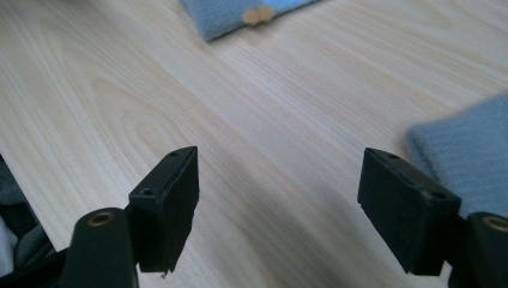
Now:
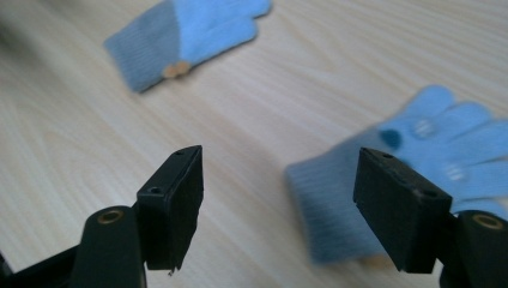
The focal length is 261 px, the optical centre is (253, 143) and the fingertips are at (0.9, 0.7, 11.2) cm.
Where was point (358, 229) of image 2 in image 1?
out of view
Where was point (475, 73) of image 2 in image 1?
out of view
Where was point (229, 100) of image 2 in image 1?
[320, 54]
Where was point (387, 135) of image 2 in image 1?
out of view
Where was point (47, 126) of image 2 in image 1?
[97, 73]
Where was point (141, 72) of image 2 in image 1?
[217, 14]
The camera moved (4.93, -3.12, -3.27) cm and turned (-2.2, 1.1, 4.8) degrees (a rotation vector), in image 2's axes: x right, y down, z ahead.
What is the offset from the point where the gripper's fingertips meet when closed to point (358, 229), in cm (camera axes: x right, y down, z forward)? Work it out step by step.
Match in image 1: out of view, so can't triangulate
Depth ≈ 13.2 cm
Right of the camera = (x − centre x) × depth / focal length = (358 − 253) × 13.2 / 261 = 5.3 cm
Down from the camera = (y − centre y) × depth / focal length = (229 − 143) × 13.2 / 261 = 4.3 cm
From the fingertips = (right, down, depth) − fingertips = (5.3, 4.3, 13.2) − (0.9, 0.7, 11.2) = (4.4, 3.6, 2.0) cm
Between the fingers? no
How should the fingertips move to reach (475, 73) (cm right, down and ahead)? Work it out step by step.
Match in image 1: out of view, so can't triangulate
Depth ≈ 16.6 cm
Right of the camera = (x − centre x) × depth / focal length = (475 − 253) × 16.6 / 261 = 14.1 cm
Down from the camera = (y − centre y) × depth / focal length = (73 − 143) × 16.6 / 261 = -4.5 cm
From the fingertips = (right, down, depth) − fingertips = (14.1, -4.5, 16.6) − (0.9, 0.7, 11.2) = (13.2, -5.2, 5.4) cm
Between the fingers? no
